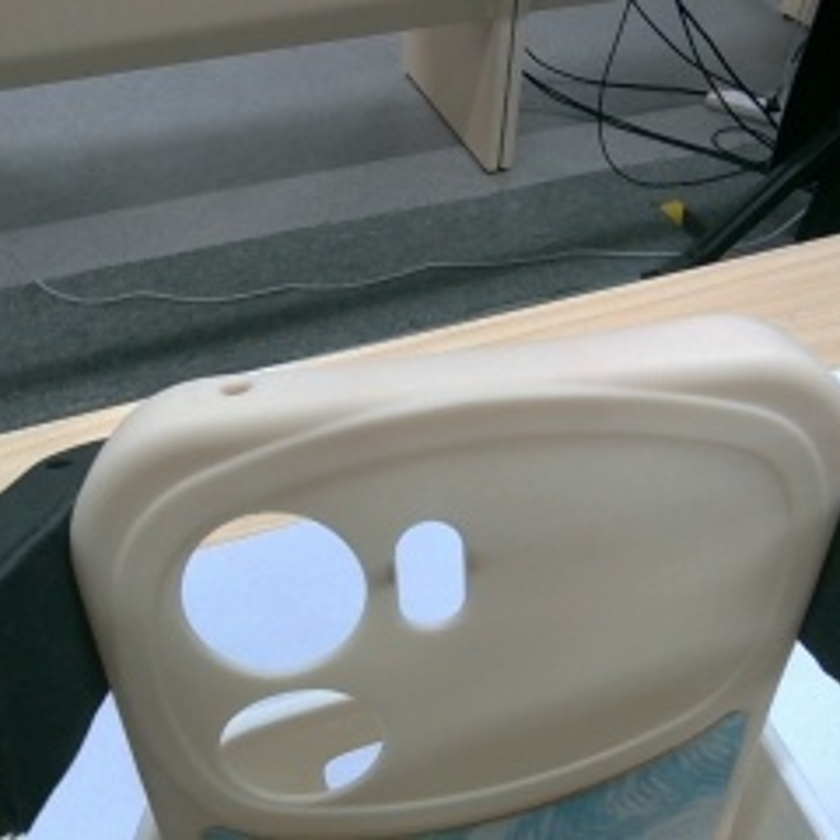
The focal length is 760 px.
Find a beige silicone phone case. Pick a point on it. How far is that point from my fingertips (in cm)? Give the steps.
Where the fingertips would meet: at (464, 471), depth ≈ 11.4 cm
Beige silicone phone case: at (628, 460), depth ≈ 7.5 cm
Forward = object depth - fingertip depth = 7.5 - 11.4 = -3.9 cm
Right of the fingertips ≈ 1.3 cm
Down from the fingertips ≈ -0.4 cm
Total distance = √(forward² + right² + down²) = √((-3.9)² + 1.3² + (-0.4)²) = 4.1 cm
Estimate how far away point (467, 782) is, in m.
0.091
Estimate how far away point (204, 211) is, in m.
1.594
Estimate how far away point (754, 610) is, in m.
0.086
